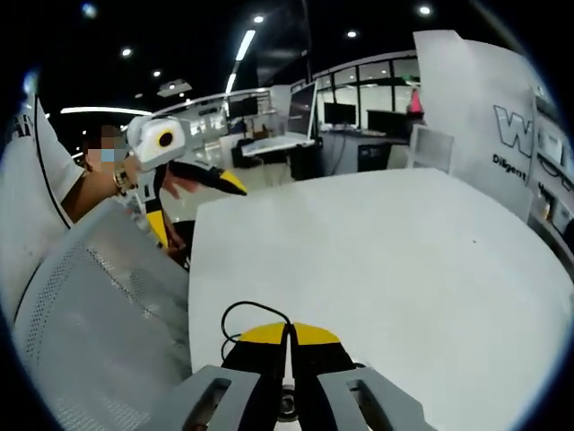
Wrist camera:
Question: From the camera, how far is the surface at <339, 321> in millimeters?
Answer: 205 mm

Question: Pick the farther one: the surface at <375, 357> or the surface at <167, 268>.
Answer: the surface at <167, 268>

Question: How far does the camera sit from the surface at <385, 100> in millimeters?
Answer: 2605 mm

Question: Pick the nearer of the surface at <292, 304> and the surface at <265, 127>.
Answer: the surface at <292, 304>

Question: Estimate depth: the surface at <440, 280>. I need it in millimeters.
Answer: 228 mm

